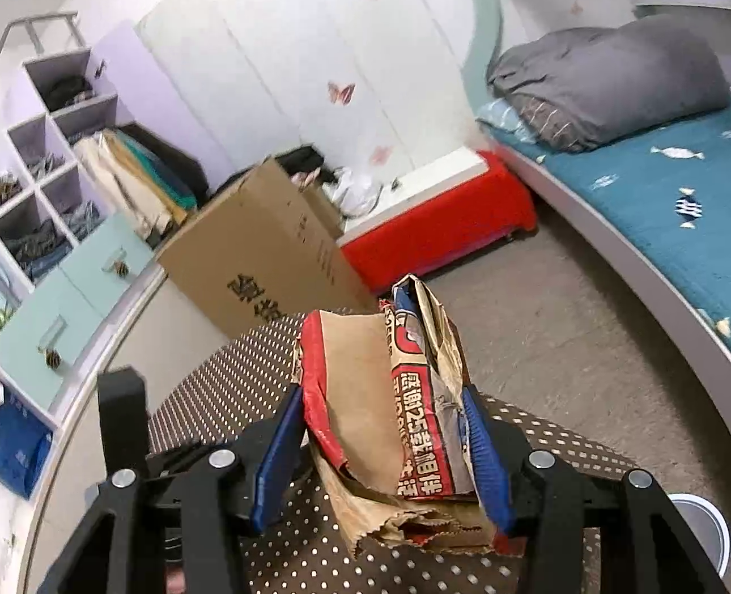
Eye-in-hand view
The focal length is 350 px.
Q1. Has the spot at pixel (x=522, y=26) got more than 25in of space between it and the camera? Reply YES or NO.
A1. YES

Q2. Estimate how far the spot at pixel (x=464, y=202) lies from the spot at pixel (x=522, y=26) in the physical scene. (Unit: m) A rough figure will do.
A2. 0.93

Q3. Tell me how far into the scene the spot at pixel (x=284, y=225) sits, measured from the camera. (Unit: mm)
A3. 1022

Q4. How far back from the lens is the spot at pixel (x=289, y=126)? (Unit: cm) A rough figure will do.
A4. 144

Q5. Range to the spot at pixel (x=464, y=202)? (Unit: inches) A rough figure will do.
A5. 51

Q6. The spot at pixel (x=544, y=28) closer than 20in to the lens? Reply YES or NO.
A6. NO

